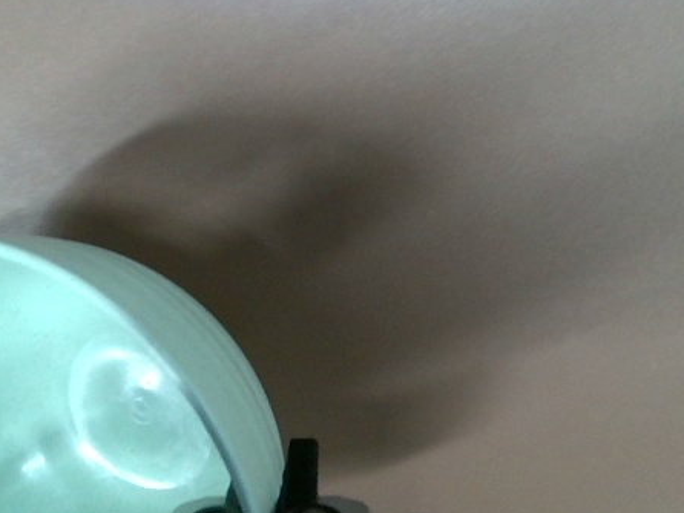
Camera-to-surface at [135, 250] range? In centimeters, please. 18.0
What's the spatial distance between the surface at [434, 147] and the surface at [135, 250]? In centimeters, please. 9.4
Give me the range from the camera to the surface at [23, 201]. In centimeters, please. 17.4
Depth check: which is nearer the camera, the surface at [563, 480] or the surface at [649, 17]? surface at [649, 17]
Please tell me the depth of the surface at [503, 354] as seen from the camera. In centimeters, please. 18.6
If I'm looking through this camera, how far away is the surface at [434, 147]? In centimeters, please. 16.4
